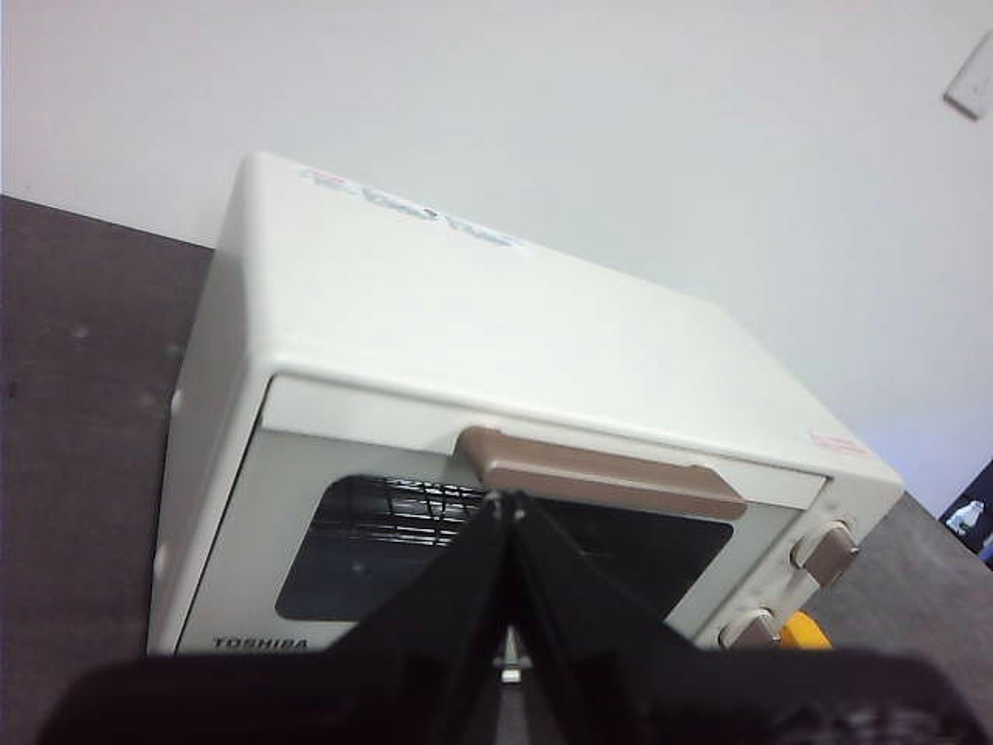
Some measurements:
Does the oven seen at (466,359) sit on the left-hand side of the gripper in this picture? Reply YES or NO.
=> YES
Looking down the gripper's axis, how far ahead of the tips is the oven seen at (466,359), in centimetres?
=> 16.5 cm
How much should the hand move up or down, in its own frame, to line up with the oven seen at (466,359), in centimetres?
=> 2.4 cm down
